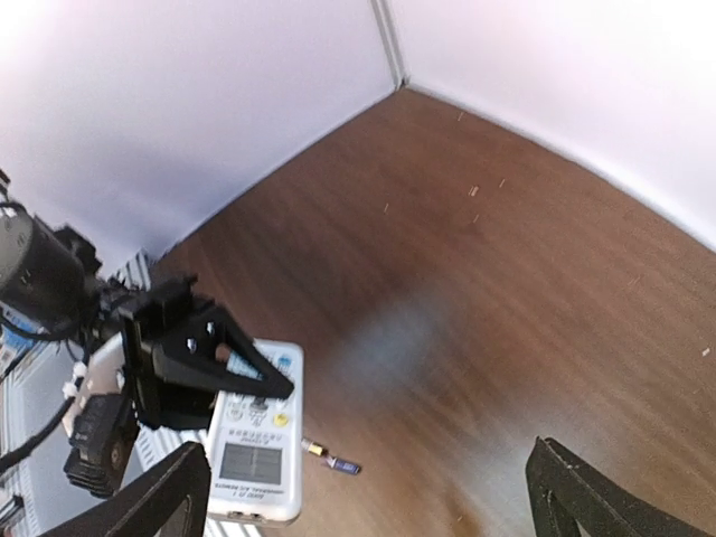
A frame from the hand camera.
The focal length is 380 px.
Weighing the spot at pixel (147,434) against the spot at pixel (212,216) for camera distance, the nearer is the spot at pixel (147,434).
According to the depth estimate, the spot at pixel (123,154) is 23.0 inches from the camera.
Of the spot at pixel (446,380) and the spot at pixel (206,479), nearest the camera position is the spot at pixel (206,479).
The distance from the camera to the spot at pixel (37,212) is 20.6 inches.
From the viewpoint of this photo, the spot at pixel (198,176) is 27.9 inches away.
